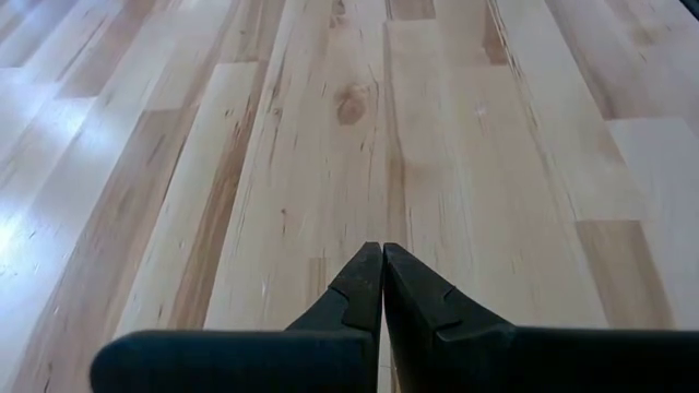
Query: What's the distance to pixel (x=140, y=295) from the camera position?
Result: About 7.0 inches
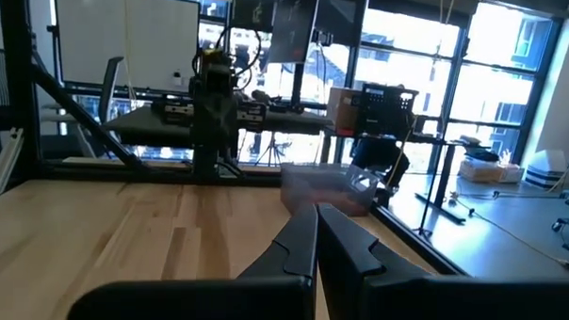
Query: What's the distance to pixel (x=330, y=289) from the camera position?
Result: About 3.3 inches
